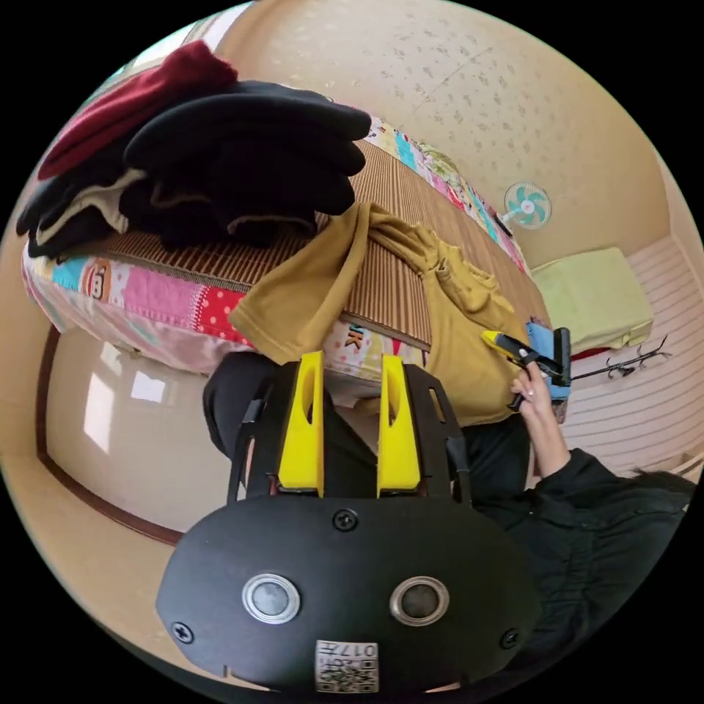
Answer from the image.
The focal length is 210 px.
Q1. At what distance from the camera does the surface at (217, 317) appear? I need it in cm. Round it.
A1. Roughly 27 cm.

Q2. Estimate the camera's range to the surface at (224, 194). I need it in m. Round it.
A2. 0.19 m or so.

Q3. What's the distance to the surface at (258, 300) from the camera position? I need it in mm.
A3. Roughly 264 mm.

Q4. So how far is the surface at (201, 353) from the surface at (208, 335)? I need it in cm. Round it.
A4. The distance is about 9 cm.

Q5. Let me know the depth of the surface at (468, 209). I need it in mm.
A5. Approximately 1009 mm.

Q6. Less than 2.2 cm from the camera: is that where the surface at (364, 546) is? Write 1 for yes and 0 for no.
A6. 0

